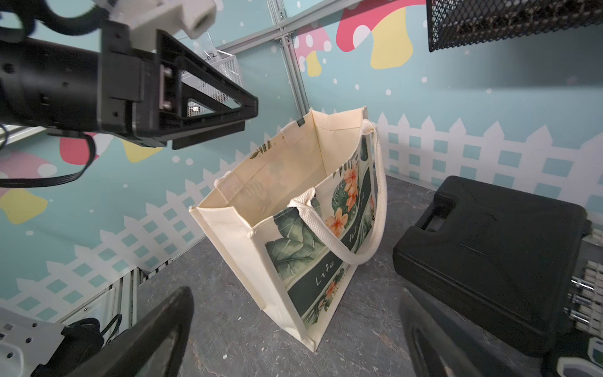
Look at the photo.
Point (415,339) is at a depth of 0.084 m.
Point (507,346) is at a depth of 0.279 m.
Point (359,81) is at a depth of 0.591 m.
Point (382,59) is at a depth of 0.508 m.
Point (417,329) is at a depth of 0.083 m.
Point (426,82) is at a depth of 0.458 m.
